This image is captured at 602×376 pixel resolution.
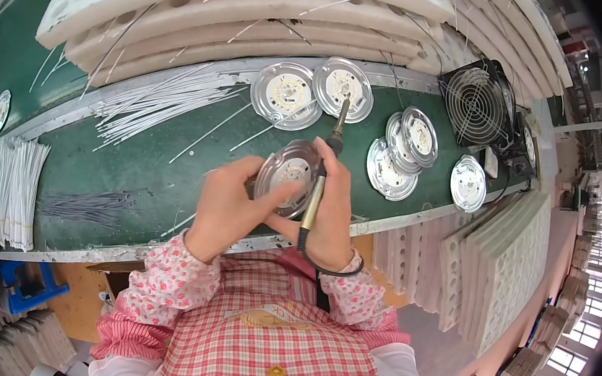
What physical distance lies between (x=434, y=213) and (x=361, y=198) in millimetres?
161

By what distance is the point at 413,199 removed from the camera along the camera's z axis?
0.381 m

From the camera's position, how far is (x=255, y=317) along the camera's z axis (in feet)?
0.798

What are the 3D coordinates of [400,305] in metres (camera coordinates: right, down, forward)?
(0.687, 0.769, 1.332)

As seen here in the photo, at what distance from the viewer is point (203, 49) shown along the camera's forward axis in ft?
0.871

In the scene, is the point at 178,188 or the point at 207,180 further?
the point at 178,188

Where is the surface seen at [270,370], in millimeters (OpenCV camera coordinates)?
(-24, 176, 175)

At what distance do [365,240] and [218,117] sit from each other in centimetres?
112.5

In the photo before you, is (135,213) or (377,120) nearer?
(135,213)

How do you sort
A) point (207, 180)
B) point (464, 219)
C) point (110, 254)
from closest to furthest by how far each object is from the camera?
point (207, 180), point (110, 254), point (464, 219)

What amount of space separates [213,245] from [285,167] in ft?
0.384

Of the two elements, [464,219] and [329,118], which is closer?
[329,118]

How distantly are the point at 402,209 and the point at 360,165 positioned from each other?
0.109 metres

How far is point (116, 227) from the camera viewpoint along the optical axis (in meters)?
0.257

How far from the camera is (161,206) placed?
0.920 ft

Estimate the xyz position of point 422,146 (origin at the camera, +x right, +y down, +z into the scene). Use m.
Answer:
(0.215, -0.074, 0.369)

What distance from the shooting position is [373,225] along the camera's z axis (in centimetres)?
35.6

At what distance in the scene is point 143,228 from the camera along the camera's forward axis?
27.1 cm

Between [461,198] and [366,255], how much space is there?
0.893 meters

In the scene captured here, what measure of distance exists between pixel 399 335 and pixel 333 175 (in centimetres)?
26.9

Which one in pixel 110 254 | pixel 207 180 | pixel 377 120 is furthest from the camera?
pixel 377 120

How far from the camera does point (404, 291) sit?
3.025 feet

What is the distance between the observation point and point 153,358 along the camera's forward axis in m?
0.175
